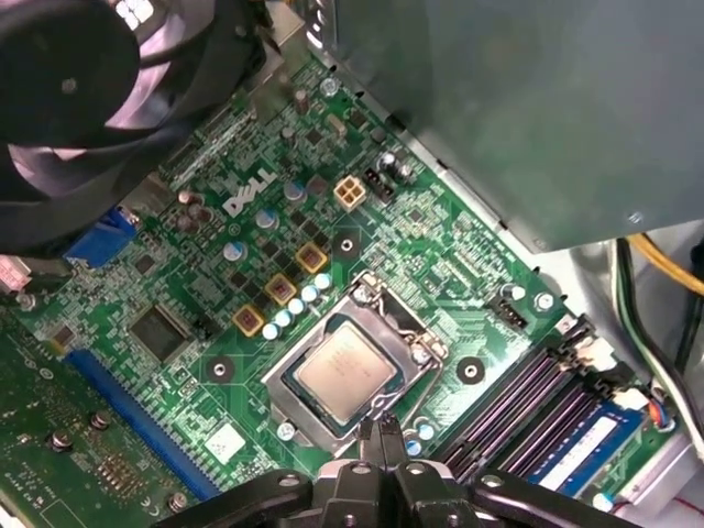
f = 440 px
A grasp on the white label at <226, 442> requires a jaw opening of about 1.3 cm.
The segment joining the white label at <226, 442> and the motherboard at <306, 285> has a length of 7.4 cm.
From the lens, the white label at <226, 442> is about 18.2 cm away.
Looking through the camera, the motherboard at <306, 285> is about 18.6 cm away.
